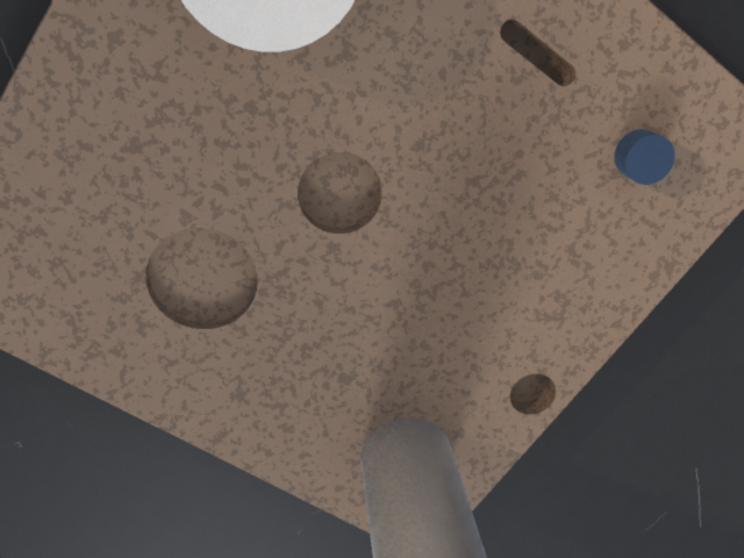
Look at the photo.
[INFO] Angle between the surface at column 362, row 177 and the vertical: 90°
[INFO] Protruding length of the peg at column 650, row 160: 8 mm
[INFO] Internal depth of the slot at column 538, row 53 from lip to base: 10 mm
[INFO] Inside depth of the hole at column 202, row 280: 4 mm
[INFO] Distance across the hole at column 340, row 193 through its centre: 24 mm
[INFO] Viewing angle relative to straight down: 23°
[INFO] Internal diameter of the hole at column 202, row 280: 32 mm
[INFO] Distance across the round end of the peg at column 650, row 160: 14 mm
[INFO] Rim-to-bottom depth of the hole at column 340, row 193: 6 mm
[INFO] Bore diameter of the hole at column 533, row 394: 15 mm
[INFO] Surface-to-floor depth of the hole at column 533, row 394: 7 mm
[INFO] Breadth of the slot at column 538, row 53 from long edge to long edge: 6 mm
